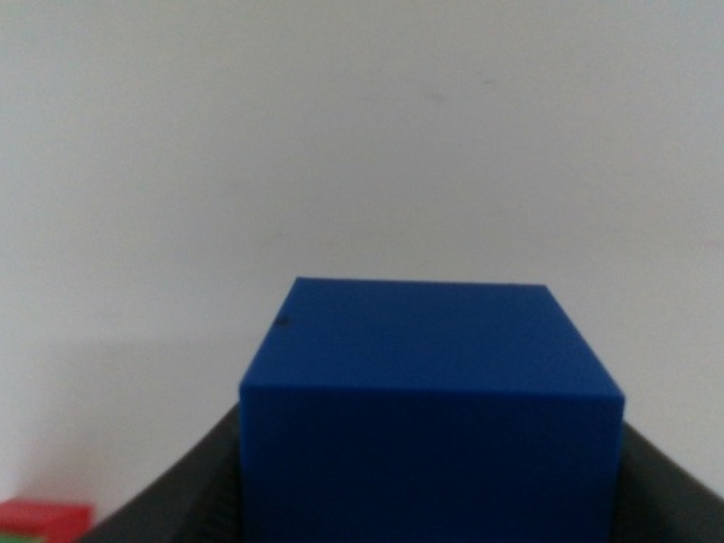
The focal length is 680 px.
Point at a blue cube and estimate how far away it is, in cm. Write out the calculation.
Position in the image: (433, 397)
Endpoints: (240, 411), (622, 411)
Size in pixels = 622 - 240 = 382 px
Actual size ≈ 5.9 cm
Depth = focal length * actual size / size in pixels = 680 * 5.9 / 382 = 10.5 cm
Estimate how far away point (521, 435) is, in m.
0.109
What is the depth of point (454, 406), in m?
0.108
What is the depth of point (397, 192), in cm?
39.5
